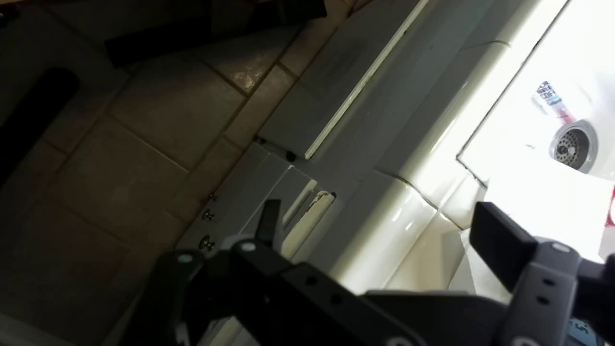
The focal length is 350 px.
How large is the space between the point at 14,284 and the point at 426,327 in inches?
50.90

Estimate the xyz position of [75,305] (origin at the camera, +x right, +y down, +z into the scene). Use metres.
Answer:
(-0.704, 0.396, 1.061)

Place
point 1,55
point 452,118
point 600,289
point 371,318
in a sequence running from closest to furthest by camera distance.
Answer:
point 371,318, point 600,289, point 452,118, point 1,55

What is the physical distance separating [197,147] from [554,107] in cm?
89.5

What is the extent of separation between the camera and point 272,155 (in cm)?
69.8

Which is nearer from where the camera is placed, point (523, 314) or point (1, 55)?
point (523, 314)

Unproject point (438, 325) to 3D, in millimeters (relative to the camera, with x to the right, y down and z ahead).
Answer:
(31, 36, 84)

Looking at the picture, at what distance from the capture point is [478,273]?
0.326 metres

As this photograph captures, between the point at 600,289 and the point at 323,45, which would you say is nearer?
the point at 600,289

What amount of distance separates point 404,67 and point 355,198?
0.233 metres

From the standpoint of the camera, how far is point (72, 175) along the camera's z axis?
0.997 metres

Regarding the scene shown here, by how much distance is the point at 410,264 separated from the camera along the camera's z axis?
12.63 inches

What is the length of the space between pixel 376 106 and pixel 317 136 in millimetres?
123

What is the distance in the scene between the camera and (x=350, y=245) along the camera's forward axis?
1.017 ft

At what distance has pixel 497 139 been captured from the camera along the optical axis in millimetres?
328

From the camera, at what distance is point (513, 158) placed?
0.335 meters

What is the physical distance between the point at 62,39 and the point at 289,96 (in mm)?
618

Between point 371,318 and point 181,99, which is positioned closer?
point 371,318

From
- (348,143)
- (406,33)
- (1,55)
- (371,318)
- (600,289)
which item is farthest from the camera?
(1,55)

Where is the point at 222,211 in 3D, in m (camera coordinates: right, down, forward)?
(-0.186, 0.080, 0.755)

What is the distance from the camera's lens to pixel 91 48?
3.135 feet

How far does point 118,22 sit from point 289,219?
87.7 centimetres

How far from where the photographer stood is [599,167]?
0.620 meters
